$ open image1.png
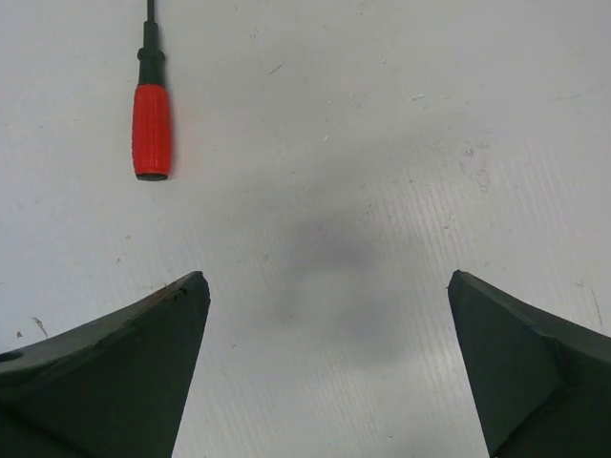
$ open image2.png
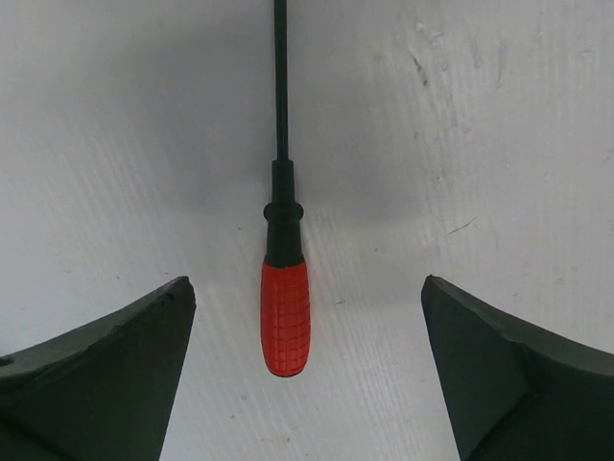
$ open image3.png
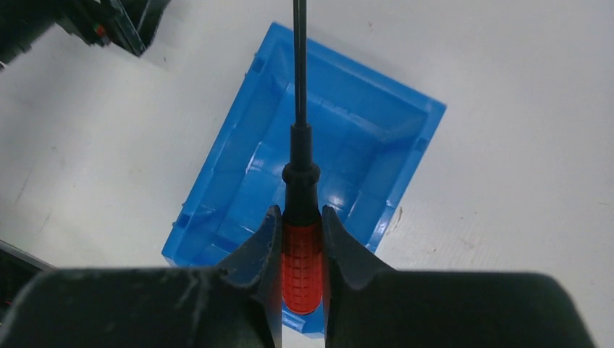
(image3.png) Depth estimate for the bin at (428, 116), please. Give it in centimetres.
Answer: Its depth is about 24.2 cm.
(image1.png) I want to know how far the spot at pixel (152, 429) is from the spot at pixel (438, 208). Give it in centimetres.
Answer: Straight line: 20.2 cm.
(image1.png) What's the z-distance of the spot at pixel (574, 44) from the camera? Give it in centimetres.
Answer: Its depth is about 24.2 cm.
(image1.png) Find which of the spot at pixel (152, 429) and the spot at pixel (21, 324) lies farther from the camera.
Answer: Probably the spot at pixel (21, 324).
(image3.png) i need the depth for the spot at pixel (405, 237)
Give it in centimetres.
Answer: It's roughly 35.4 cm from the lens.
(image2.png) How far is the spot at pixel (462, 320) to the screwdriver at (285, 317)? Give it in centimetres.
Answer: About 9.0 cm.
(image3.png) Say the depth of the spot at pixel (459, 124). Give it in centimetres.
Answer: About 35.1 cm from the camera.
